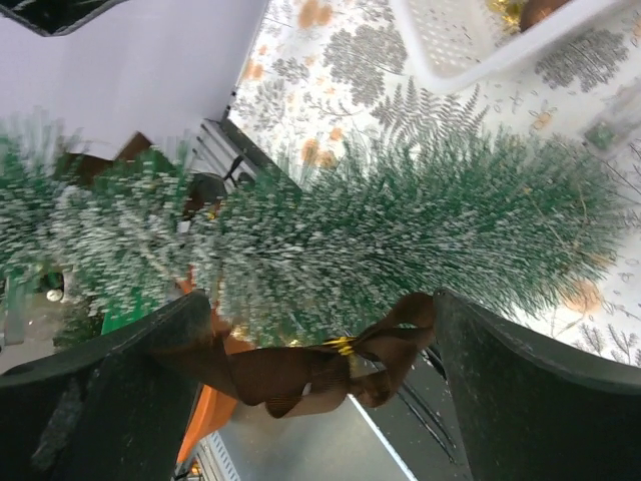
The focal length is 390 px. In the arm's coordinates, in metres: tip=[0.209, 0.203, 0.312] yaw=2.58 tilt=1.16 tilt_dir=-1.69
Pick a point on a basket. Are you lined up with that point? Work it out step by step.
Basket: pixel (448, 47)
Where the gripper would land if lowered straight down: (552, 287)
Gap right in the image ≈ -0.054 m
Gap up in the image ≈ 0.226 m
Image right, in the arm's axes = (cos(yaw), sin(yaw)) = (cos(2.58), sin(2.58)) = (-0.846, 0.533)
Image up, in the arm's axes = (-sin(yaw), cos(yaw)) = (-0.533, -0.846)
Move = gap right * image right + gap up * image up = -0.054 * (-0.846, 0.533) + 0.226 * (-0.533, -0.846) = (-0.075, -0.220) m
Goal = tip + move = (0.209, 0.203) + (-0.075, -0.220) = (0.134, -0.017) m
Distance to move = sqrt((-0.075)^2 + (-0.220)^2) = 0.232 m
Lined up (within 0.02 m)? 0.232 >= 0.02, so no
